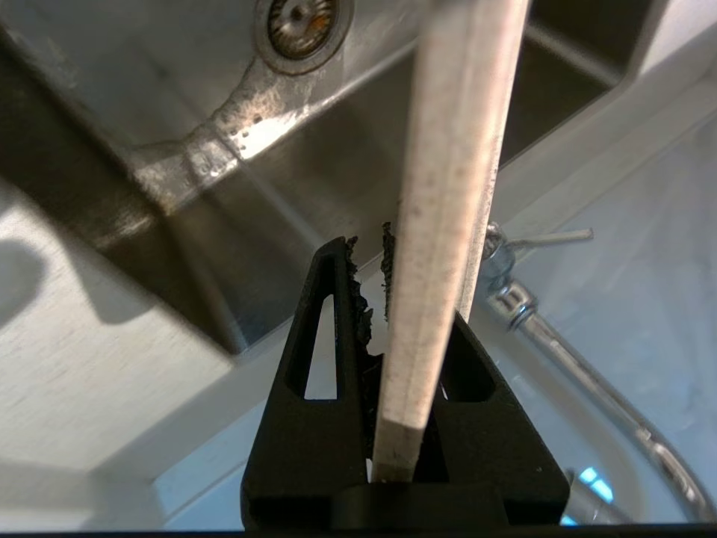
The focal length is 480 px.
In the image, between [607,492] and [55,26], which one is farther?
[607,492]

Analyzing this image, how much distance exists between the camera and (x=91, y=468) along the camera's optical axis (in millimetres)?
405

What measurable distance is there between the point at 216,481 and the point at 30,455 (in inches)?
7.64

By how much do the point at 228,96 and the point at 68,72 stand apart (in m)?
0.143

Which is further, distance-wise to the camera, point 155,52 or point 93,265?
point 155,52

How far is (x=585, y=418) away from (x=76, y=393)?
1.453 ft

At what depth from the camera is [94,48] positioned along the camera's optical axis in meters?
0.345

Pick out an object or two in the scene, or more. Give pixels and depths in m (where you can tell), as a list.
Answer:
- sink drain [302,19]
- cutting board [442,223]
- faucet [569,360]: 0.453 m

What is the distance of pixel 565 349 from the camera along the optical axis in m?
0.457

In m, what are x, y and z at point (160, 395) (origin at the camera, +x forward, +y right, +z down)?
(0.396, -0.169, 0.108)

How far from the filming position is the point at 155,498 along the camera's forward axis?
482mm

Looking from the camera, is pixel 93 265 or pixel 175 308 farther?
pixel 175 308

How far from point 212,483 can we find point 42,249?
34.4 centimetres

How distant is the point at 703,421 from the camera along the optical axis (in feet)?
1.505

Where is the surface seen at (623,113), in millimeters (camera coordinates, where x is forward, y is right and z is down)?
(544, 288, -170)

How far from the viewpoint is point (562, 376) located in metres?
0.478

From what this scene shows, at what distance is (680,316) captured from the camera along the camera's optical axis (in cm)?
50.1

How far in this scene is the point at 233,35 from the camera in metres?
0.404
